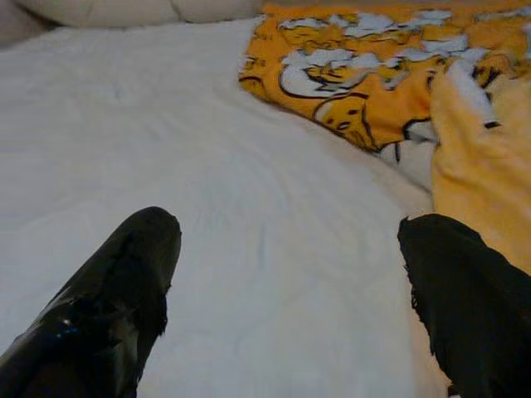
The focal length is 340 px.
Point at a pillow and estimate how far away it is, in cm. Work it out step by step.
Pixel: (72, 12)
Opposite edges: (36, 13), (177, 13)
Apparent span = 177 − 36 = 141 px
Actual span ≈ 43.5 cm
Distance from the camera = focal length × actual span / apparent span = 340 × 43.5 / 141 = 104.9 cm
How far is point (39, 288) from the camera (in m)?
0.299
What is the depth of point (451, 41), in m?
0.723
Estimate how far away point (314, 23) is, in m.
0.870
